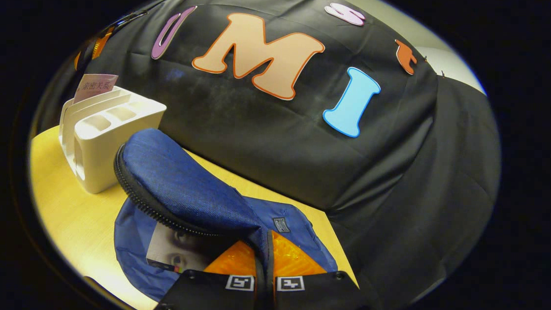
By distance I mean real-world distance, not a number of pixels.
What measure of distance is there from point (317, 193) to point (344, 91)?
0.457 metres

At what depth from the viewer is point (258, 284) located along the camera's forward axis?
0.181 feet

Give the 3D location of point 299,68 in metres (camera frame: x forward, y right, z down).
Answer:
(0.427, 0.080, -0.316)

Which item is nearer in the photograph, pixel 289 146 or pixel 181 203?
pixel 181 203

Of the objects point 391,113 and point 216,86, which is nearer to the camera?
point 216,86

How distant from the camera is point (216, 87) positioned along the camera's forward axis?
450 millimetres

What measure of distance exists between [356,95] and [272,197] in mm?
531

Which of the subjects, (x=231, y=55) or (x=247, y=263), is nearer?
(x=247, y=263)

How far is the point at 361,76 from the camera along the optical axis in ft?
1.520

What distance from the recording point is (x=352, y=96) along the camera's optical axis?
1.603 feet

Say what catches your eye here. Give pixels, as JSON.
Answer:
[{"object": "rack", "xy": [104, 142]}, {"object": "pink-topped book", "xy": [95, 84]}, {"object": "open schoolbag", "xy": [296, 231]}]

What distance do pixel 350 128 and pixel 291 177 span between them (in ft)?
0.998

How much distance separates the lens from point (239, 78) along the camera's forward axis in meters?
0.439

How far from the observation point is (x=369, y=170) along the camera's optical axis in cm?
58.1

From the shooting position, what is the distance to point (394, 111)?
512 mm

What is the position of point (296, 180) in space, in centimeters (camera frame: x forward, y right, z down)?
(58.5, 7.9, 11.0)

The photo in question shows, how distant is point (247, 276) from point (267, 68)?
526 millimetres

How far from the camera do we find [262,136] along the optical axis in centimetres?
52.0
